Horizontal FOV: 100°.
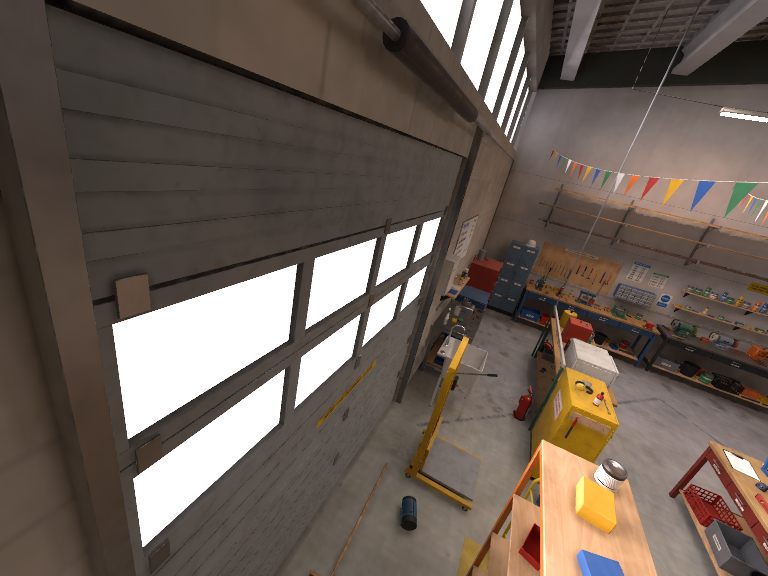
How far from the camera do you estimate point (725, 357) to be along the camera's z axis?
628.7 centimetres

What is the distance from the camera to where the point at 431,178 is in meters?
2.540

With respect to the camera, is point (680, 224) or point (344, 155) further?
point (680, 224)

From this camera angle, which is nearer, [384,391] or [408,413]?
[384,391]

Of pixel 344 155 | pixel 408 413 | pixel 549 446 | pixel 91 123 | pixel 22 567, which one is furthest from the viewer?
pixel 408 413

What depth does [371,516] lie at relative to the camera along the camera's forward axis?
2996 mm

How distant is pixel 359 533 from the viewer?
9.330 ft

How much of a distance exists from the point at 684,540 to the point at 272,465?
455.4 centimetres

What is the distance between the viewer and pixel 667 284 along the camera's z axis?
22.663 ft

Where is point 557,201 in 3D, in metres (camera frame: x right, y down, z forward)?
(3.959, -1.974, 7.327)

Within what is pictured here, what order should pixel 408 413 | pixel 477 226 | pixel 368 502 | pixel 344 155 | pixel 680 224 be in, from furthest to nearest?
pixel 680 224
pixel 477 226
pixel 408 413
pixel 368 502
pixel 344 155

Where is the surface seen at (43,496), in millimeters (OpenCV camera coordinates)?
(-734, 450, 692)

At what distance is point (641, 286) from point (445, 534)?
697.9cm

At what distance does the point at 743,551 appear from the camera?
128.25 inches

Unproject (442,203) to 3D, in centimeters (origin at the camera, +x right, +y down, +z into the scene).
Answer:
(57.1, -82.5, 313.5)

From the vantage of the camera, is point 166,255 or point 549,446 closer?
point 166,255

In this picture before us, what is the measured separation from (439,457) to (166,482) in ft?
10.044

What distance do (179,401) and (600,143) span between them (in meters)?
8.408

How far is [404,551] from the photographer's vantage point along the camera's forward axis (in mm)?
2791

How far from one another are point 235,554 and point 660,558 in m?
4.079

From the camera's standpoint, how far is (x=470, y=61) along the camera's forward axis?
9.107ft

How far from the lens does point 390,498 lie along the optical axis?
3190mm

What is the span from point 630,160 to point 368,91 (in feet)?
25.016
